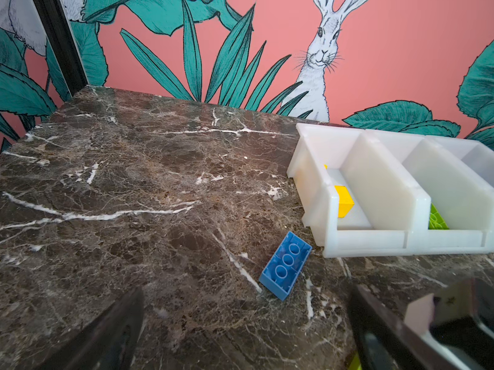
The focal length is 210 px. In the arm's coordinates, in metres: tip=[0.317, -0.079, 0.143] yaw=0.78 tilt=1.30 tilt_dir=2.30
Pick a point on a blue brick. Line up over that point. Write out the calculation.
Blue brick: at (278, 276)
Spot straight below the gripper: (215, 359)
Error right in the picture ~ 0.058 m
Error up in the picture ~ 0.059 m
Picture right, in the arm's axes = (cos(yaw), sin(yaw)) = (cos(0.78), sin(0.78)) = (0.711, 0.703)
Picture up, in the arm's axes = (-sin(yaw), cos(yaw)) = (-0.703, 0.711)
Move = error right * picture right + error up * picture up = 0.058 * (0.711, 0.703) + 0.059 * (-0.703, 0.711) = (0.000, 0.083) m
Goal = tip + move = (0.317, -0.079) + (0.000, 0.083) = (0.317, 0.004) m
Distance to move = sqrt(0.000**2 + 0.083**2) = 0.083 m
Lined up already (within 0.02 m)? 0.083 >= 0.02, so no
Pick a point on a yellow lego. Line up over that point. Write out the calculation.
Yellow lego: at (346, 203)
Spot straight below the gripper: (215, 359)
Error right in the picture ~ 0.164 m
Error up in the picture ~ 0.153 m
Picture right, in the arm's axes = (cos(yaw), sin(yaw)) = (cos(0.78), sin(0.78)) = (0.711, 0.703)
Picture up, in the arm's axes = (-sin(yaw), cos(yaw)) = (-0.703, 0.711)
Move = error right * picture right + error up * picture up = 0.164 * (0.711, 0.703) + 0.153 * (-0.703, 0.711) = (0.009, 0.224) m
Goal = tip + move = (0.317, -0.079) + (0.009, 0.224) = (0.326, 0.145) m
Distance to move = sqrt(0.009**2 + 0.224**2) = 0.224 m
Lined up already (within 0.02 m)? 0.224 >= 0.02, so no
